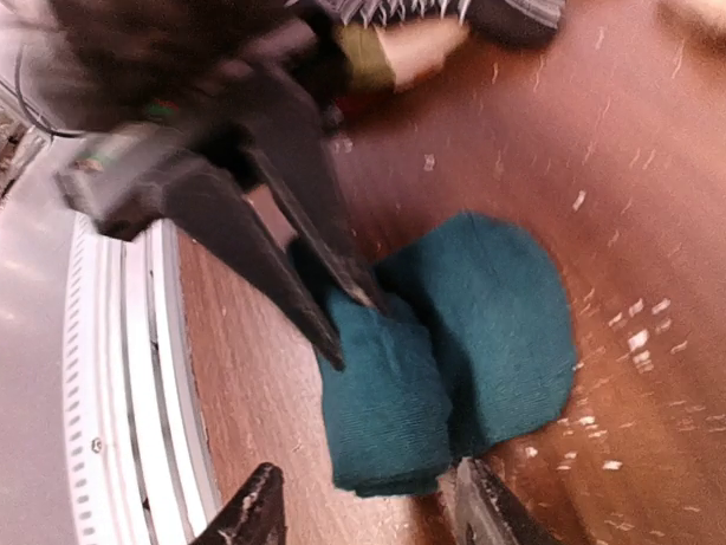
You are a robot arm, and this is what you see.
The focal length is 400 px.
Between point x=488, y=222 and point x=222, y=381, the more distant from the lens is point x=222, y=381.
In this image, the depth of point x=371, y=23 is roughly 19.4 cm.
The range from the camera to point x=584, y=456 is 11.4 cm.
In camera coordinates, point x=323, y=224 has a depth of 11.4 cm.
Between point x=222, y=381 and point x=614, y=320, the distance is 17.6 cm.
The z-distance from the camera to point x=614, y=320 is 12.8 cm.
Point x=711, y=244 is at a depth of 12.0 cm.
